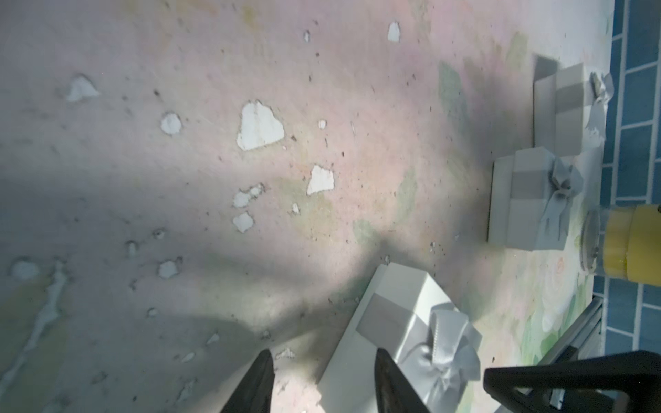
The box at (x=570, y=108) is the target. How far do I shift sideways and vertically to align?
9.0 inches right, 3.1 inches up

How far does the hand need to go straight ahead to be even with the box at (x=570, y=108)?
approximately 6.8 inches

